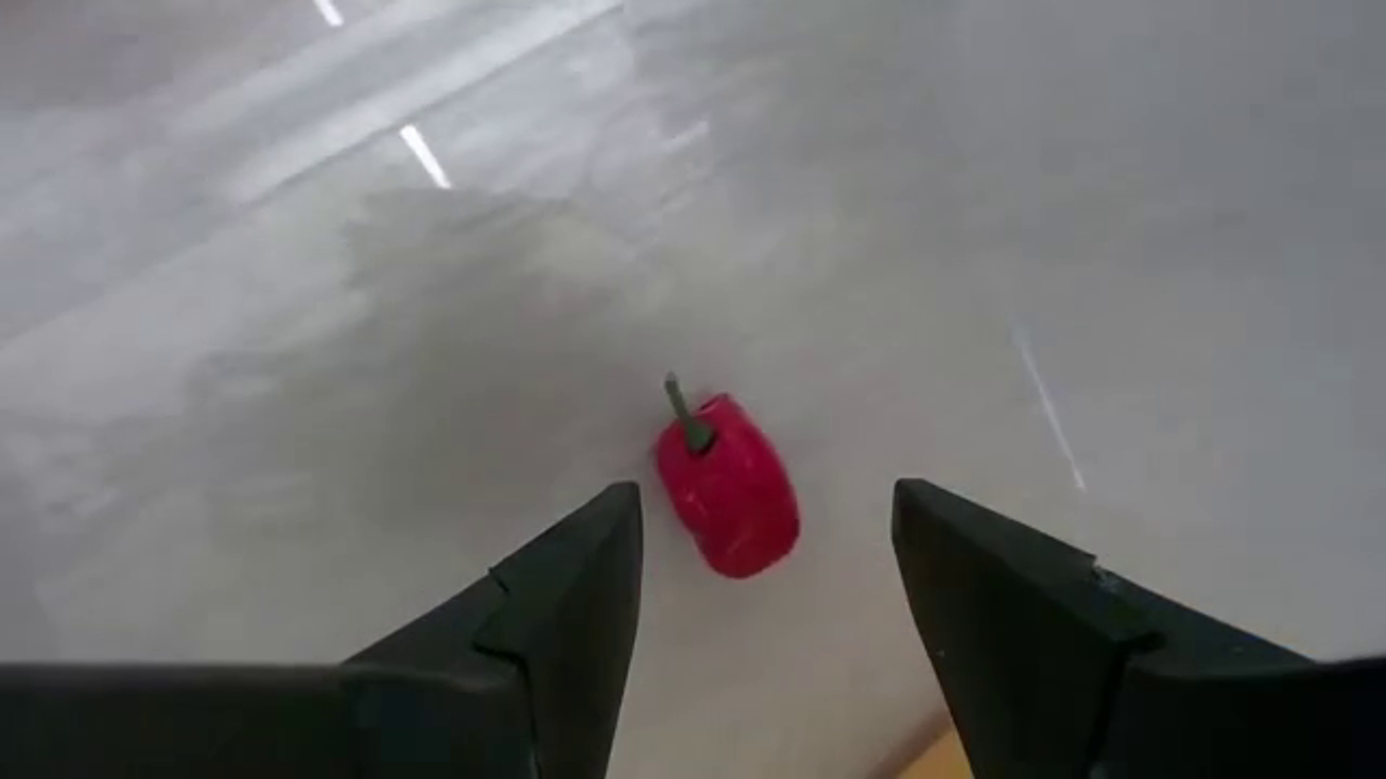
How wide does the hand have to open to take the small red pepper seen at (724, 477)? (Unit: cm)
Around 2.1 centimetres.
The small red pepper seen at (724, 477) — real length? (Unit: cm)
Around 4.3 centimetres.
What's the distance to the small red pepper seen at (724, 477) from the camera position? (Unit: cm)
Around 12.9 centimetres.
